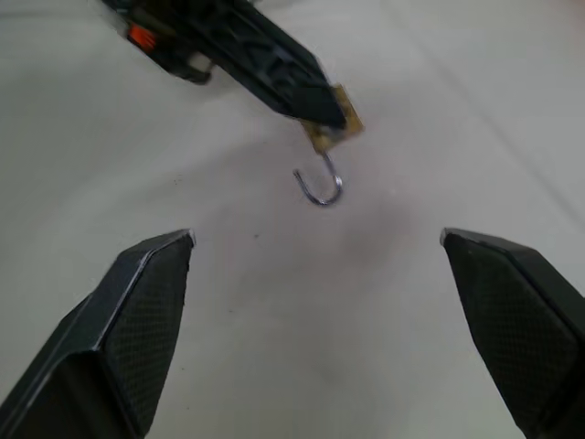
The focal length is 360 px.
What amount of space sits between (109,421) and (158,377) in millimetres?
12

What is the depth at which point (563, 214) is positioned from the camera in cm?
21.2

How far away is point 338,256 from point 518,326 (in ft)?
0.326

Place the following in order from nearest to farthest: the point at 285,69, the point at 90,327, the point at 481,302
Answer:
the point at 90,327 < the point at 481,302 < the point at 285,69

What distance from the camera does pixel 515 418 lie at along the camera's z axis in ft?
0.233

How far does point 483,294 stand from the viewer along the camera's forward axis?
0.082 metres

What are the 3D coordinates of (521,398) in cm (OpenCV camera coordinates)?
(4.5, 3.5, 6.9)

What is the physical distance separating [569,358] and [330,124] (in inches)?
4.85

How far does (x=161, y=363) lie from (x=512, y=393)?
71 millimetres

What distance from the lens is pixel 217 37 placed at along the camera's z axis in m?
0.144

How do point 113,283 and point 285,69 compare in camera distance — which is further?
point 285,69

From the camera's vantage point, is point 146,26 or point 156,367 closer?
point 156,367

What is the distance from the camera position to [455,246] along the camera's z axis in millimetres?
95

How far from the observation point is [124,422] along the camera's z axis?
2.49 inches

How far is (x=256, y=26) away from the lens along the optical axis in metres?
0.144

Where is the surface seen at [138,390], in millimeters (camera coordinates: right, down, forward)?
(-27, 31, 65)

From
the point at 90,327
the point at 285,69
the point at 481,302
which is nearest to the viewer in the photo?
the point at 90,327

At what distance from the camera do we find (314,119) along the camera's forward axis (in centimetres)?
15.7

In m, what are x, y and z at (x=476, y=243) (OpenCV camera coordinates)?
(0.045, 0.006, 0.085)

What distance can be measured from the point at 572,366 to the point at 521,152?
21.4cm

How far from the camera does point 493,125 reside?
23.9 cm

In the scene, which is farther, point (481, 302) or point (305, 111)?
point (305, 111)
